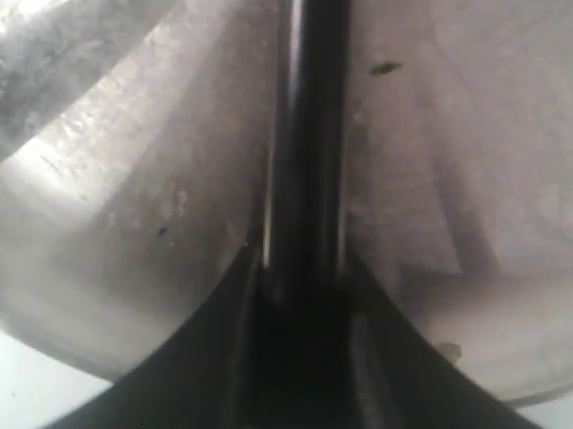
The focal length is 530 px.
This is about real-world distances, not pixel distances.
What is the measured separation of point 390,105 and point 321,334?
53 mm

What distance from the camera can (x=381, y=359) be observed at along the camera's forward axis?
0.078 m

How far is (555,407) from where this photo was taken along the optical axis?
0.143 metres

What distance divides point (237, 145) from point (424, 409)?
72mm

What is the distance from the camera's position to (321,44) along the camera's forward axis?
0.323ft

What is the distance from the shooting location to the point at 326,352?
103 millimetres

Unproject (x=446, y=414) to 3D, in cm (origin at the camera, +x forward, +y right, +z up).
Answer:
(6.5, 1.9, -2.4)

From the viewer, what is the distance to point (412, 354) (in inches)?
3.11

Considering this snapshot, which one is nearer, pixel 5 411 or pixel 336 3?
pixel 336 3

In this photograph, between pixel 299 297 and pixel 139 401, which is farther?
pixel 299 297

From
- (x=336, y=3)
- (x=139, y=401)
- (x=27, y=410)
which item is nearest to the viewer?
(x=139, y=401)

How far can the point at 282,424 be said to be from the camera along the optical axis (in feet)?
0.347

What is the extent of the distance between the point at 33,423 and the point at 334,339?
0.100m

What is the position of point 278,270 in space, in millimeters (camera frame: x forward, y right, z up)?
(103, -2, -11)

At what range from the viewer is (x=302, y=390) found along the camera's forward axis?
105 millimetres

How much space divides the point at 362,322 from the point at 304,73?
0.047 meters

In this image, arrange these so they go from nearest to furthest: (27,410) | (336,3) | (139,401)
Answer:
1. (139,401)
2. (336,3)
3. (27,410)

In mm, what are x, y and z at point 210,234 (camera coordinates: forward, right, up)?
(126, -18, -5)

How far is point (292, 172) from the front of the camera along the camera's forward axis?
10.1 cm

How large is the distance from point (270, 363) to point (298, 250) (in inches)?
0.89

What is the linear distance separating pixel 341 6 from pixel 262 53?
0.022 metres

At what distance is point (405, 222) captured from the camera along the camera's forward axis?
0.125 meters

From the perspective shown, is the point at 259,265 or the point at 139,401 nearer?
the point at 139,401
